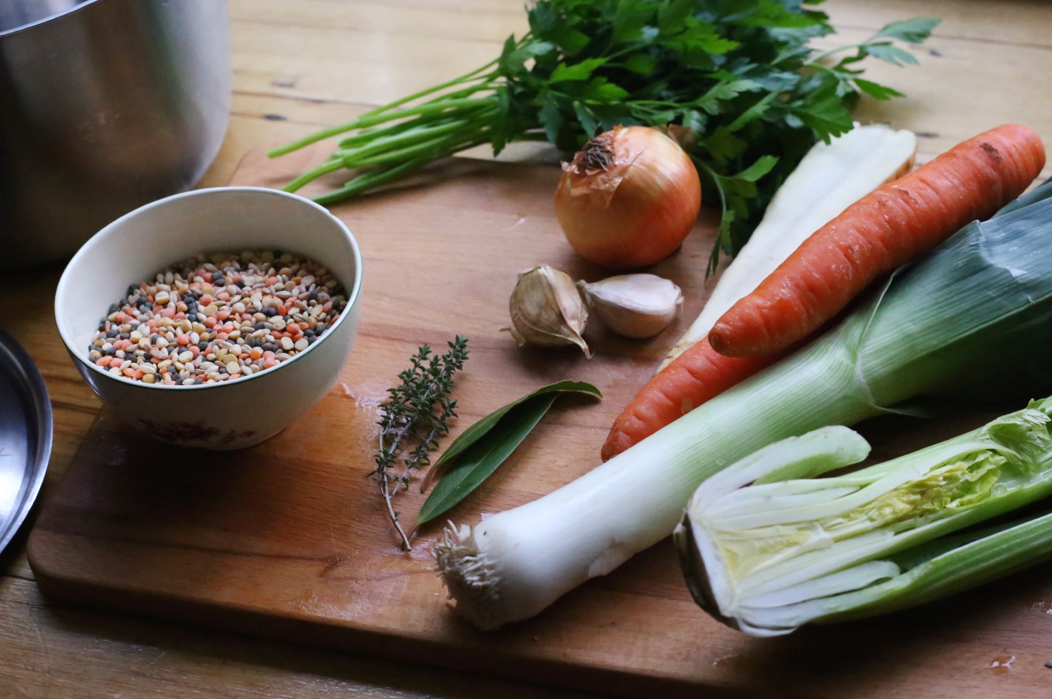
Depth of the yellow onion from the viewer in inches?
22.9
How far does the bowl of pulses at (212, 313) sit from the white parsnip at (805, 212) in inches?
10.9
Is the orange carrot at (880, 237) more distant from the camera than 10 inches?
Yes.
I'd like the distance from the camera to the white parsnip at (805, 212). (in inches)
23.9
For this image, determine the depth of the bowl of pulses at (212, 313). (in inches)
21.6
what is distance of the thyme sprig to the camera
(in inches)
21.3
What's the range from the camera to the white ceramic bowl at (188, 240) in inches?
22.4
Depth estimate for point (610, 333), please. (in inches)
23.0
